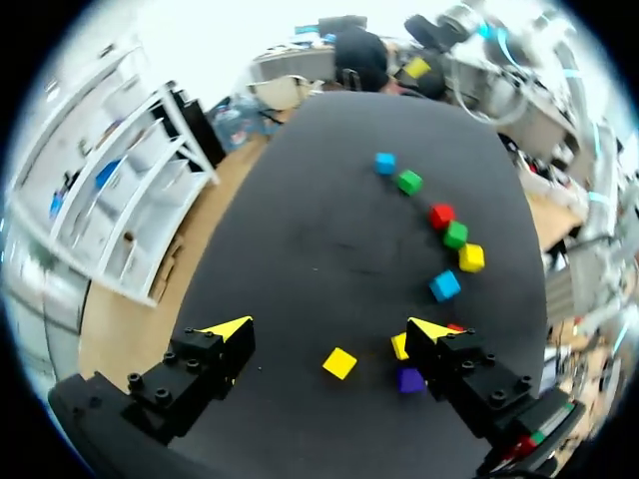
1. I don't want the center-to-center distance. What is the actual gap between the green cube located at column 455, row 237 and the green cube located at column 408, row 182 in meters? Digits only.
0.095
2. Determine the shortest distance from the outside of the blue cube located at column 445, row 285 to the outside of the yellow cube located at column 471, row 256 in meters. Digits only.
0.033
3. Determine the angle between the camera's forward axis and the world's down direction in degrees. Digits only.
31
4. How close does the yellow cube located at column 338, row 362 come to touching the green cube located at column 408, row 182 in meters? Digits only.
0.283
